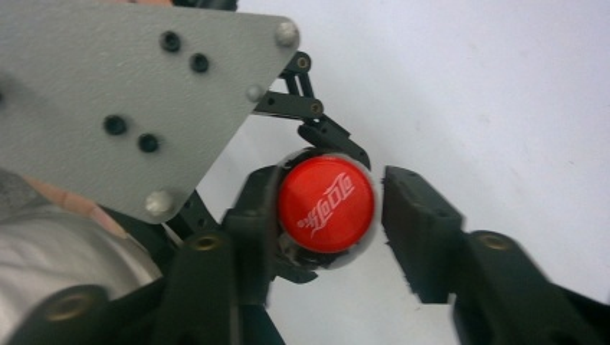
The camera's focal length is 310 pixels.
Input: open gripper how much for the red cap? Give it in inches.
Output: That'd be about 1.1 inches.
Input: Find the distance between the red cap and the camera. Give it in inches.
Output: About 3.7 inches from the camera.
